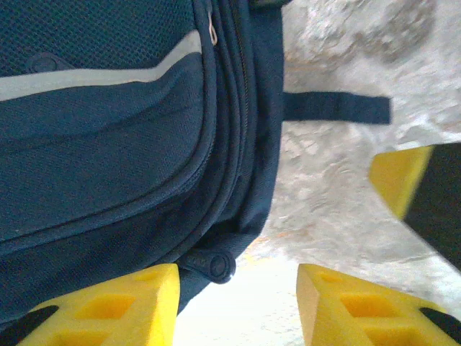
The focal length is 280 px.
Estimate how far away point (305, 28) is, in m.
0.230
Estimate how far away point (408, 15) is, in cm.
26.2
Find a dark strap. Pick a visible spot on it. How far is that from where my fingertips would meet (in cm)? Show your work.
Where the fingertips would meet: pixel (238, 279), depth ~ 9.3 cm
Dark strap: pixel (305, 106), depth ~ 22.9 cm
Ahead = object depth - fingertip depth = 22.9 - 9.3 = 13.6 cm
Right of the fingertips ~ 5.6 cm
Down from the fingertips ~ -8.9 cm
Distance = sqrt(ahead**2 + right**2 + down**2) = sqrt(13.6**2 + 5.6**2 + (-8.9)**2) = 17.2 cm
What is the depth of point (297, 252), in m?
0.229
